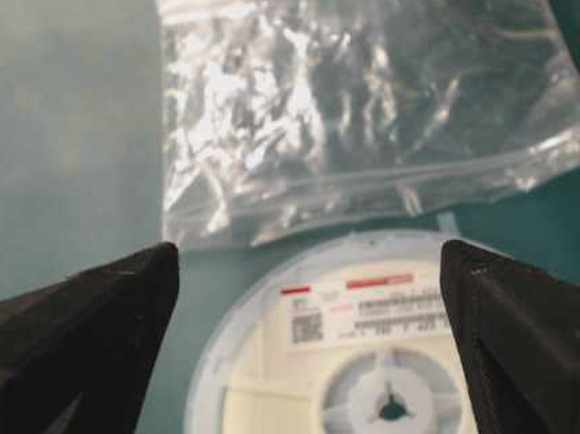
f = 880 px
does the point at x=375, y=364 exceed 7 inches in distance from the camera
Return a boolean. True
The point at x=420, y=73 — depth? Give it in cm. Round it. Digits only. 47
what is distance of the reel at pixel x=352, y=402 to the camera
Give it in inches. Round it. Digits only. 14
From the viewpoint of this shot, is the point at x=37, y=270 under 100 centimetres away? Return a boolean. True
